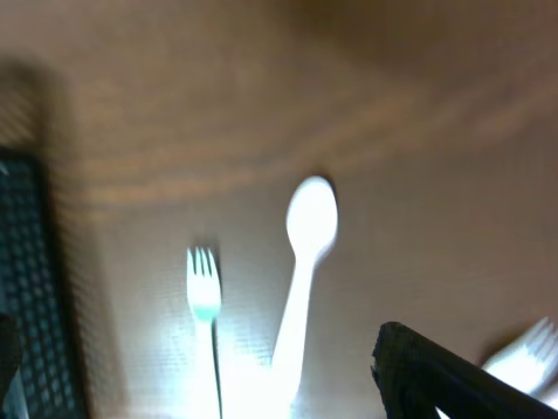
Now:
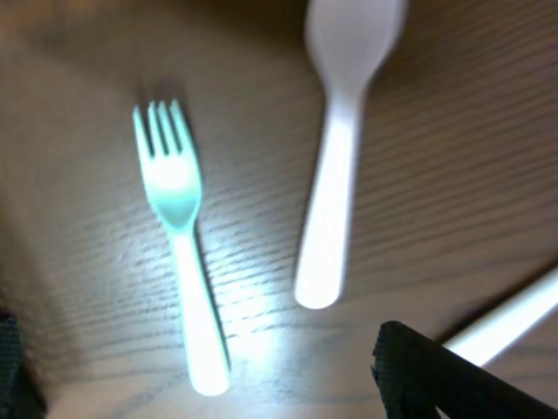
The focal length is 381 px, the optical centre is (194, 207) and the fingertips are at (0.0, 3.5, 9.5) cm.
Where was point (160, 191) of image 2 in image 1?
[195, 297]
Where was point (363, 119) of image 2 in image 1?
[315, 278]
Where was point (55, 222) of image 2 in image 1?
[131, 303]
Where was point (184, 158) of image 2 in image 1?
[212, 279]
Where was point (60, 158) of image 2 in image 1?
[143, 265]
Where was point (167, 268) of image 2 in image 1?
[191, 343]
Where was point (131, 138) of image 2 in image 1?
[184, 263]
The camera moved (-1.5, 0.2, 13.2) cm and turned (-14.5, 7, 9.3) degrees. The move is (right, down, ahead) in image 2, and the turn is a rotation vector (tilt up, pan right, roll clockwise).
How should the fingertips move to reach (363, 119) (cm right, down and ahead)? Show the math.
Match in image 1: (315, 278)
Lens distortion: small
Without the rotation = (315, 278) rotated by (14.5, -7, -9.3) degrees = (266, 164)
Parallax in x = 266 − 363 = -97 px
Pixels from centre = 266 − 194 = 72 px
Depth = (focal length × move right − pixels from centre × move ahead) ÷ parallax = (381 × (-1.5) − 72 × 13.2) ÷ (-97) = (-571.5 − 950.4) ÷ (-97) = -1521.9 ÷ (-97) = 15.7 cm
Right of the camera = (x − centre x) × depth ÷ focal length = (363 − 194) × 15.7 ÷ 381 = 7.0 cm
Down from the camera = (y − centre y) × depth ÷ focal length = (119 − 207) × 15.7 ÷ 381 = -3.6 cm
From the fingertips = (right, down, depth) − fingertips = (7.0, -3.6, 15.7) − (0.0, 3.5, 9.5) = (7.0, -7.1, 6.2) cm
Between the fingers? no
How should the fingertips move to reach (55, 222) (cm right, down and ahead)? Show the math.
Match in image 1: (131, 303)
Lens distortion: small
Without the rotation = (131, 303) rotated by (14.5, -7, -9.3) degrees = (94, 219)
Parallax in x = 94 − 55 = 39 px
Pixels from centre = 94 − 194 = -100 px
Depth = (focal length × move right − pixels from centre × move ahead) ÷ parallax = (381 × (-1.5) − (-100) × 13.2) ÷ 39 = (-571.5 − (-1320)) ÷ 39 = 748.5 ÷ 39 = 19.2 cm
Right of the camera = (x − centre x) × depth ÷ focal length = (55 − 194) × 19.2 ÷ 381 = -7.0 cm
Down from the camera = (y − centre y) × depth ÷ focal length = (222 − 207) × 19.2 ÷ 381 = 0.8 cm
From the fingertips = (right, down, depth) − fingertips = (-7.0, 0.8, 19.2) − (0.0, 3.5, 9.5) = (-7.0, -2.7, 9.7) cm
Between the fingers? no
